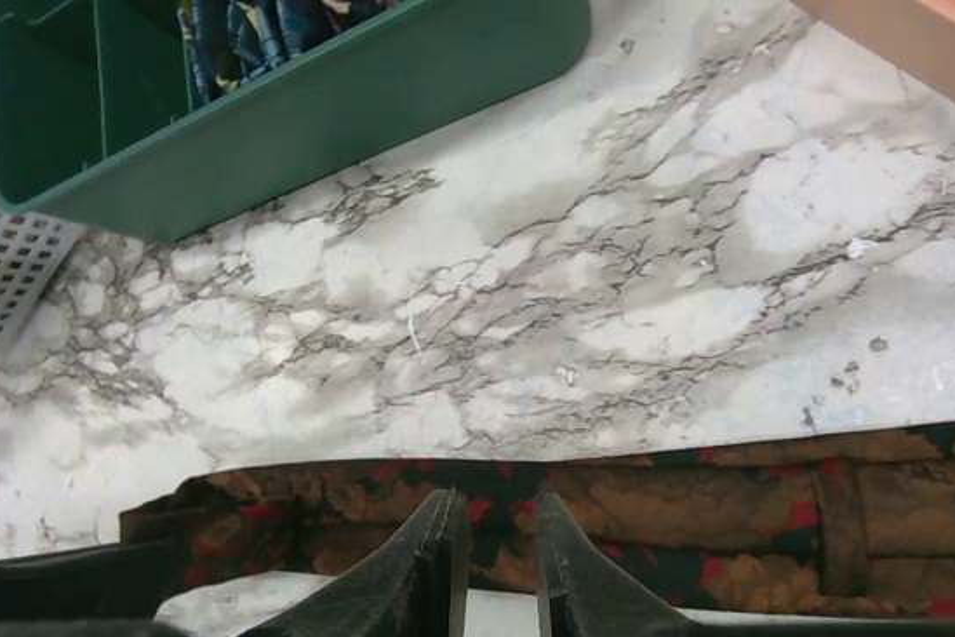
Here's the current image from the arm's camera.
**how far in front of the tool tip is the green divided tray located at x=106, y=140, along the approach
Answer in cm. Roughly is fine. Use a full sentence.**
The forward offset of the green divided tray located at x=106, y=140 from the gripper's fingertips along the tool axis is 24 cm.

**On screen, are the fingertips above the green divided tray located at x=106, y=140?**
No.

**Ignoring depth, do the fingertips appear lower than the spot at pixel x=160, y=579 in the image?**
No.

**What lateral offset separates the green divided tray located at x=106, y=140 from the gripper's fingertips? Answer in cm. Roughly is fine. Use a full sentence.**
Relative to the jaws, the side-to-side position of the green divided tray located at x=106, y=140 is 20 cm left.

